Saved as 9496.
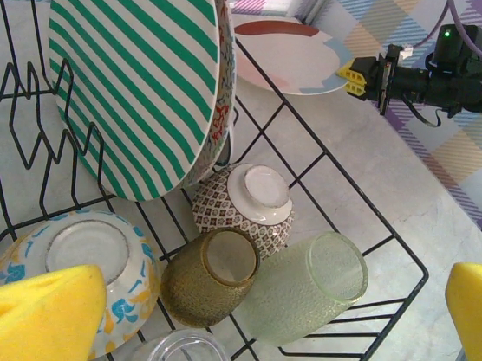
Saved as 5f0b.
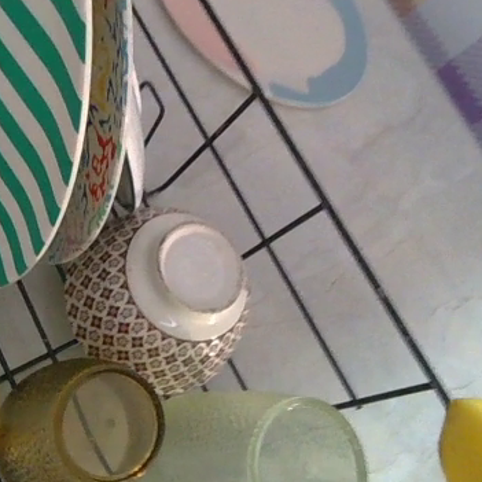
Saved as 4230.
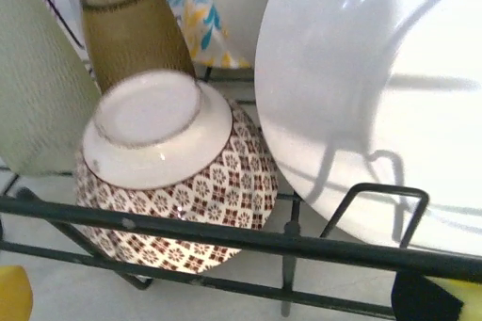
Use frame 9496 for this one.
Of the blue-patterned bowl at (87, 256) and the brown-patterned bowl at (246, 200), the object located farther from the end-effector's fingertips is the brown-patterned bowl.
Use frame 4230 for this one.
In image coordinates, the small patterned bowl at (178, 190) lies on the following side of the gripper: left.
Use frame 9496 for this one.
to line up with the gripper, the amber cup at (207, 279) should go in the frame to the right.
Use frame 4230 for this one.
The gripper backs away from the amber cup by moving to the right.
